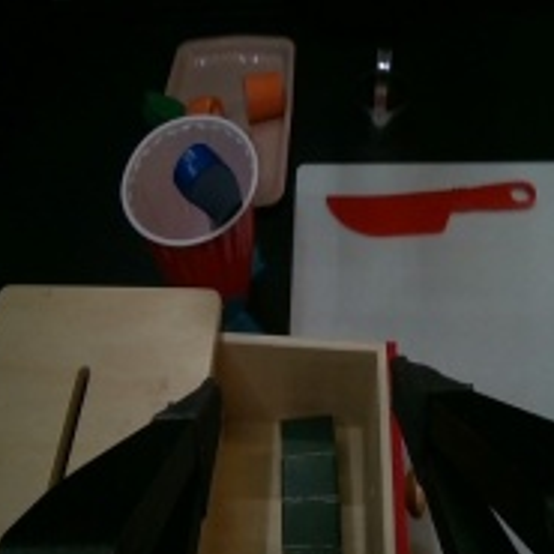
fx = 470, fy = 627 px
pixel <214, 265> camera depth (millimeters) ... 338
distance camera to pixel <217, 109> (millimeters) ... 517
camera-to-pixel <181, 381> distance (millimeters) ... 269
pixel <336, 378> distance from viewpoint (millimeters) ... 308
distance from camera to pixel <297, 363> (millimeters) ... 303
